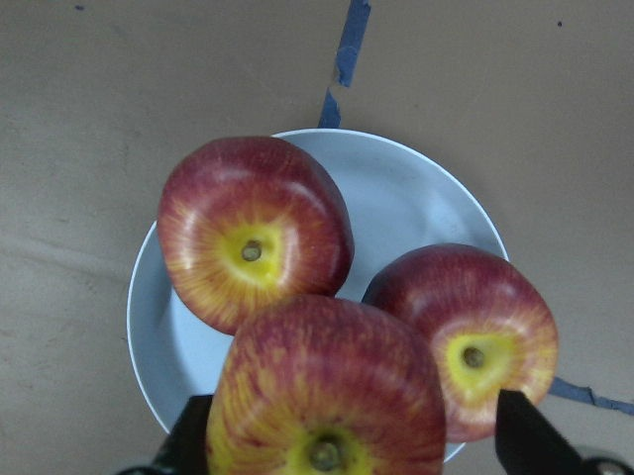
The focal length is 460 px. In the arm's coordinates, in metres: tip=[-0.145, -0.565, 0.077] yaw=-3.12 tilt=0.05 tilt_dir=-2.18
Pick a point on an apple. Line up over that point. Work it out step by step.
Apple: at (254, 222)
Spot straight below the gripper: (339, 340)
Offset right in the image ≈ -0.033 m
Offset up in the image ≈ 0.065 m
Image right, in the arm's axes = (cos(yaw), sin(yaw)) = (cos(-3.12), sin(-3.12)) = (-1.000, -0.022)
Image up, in the arm's axes = (-sin(yaw), cos(yaw)) = (0.022, -1.000)
Move = offset right * image right + offset up * image up = -0.033 * (-1.000, -0.022) + 0.065 * (0.022, -1.000) = (0.034, -0.064) m
Target = tip + move = (-0.145, -0.565) + (0.034, -0.064) = (-0.111, -0.629) m
Distance to move = sqrt(0.034^2 + (-0.064)^2) = 0.072 m
Lined up before moving (within 0.02 m)? 0.072 >= 0.02, so no
